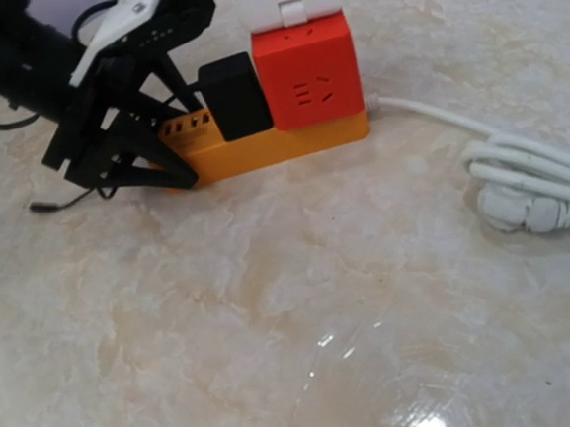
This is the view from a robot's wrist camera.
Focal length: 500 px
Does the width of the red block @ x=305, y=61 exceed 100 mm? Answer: no
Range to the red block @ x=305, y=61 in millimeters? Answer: 292
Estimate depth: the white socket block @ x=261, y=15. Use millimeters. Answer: 292
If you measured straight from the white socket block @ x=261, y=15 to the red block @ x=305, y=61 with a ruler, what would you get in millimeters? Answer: 40
